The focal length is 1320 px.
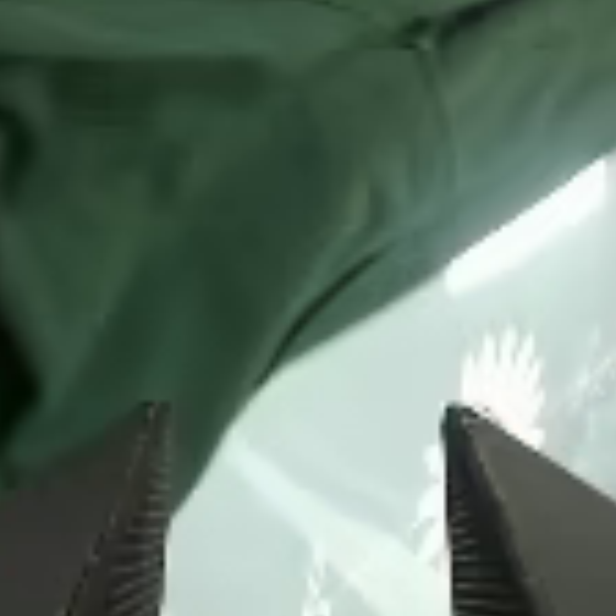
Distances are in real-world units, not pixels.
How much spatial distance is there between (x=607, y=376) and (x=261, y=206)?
1.125ft

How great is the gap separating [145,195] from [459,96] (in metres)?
0.173

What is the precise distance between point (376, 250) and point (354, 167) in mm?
45

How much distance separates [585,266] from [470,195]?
0.136 metres

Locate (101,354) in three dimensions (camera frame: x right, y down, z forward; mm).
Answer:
(-52, 12, 338)

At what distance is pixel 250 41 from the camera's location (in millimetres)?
361

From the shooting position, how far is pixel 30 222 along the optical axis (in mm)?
304

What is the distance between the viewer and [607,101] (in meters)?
0.606

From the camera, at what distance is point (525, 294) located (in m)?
0.570

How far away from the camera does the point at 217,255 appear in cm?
36.8

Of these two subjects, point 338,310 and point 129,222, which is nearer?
point 129,222

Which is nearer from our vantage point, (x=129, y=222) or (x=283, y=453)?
(x=129, y=222)

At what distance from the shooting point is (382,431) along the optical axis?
482mm

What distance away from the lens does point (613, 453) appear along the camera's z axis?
0.700m

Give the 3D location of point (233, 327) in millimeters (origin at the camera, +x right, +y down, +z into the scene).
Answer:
(-21, 5, 381)

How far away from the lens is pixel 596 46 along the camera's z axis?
1.907 ft

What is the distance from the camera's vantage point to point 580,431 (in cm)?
65.3

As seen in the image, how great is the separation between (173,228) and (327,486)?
0.466ft

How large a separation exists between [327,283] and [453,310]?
9.7 centimetres

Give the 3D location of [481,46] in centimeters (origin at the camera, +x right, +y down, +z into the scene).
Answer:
(6.4, -9.7, 48.6)
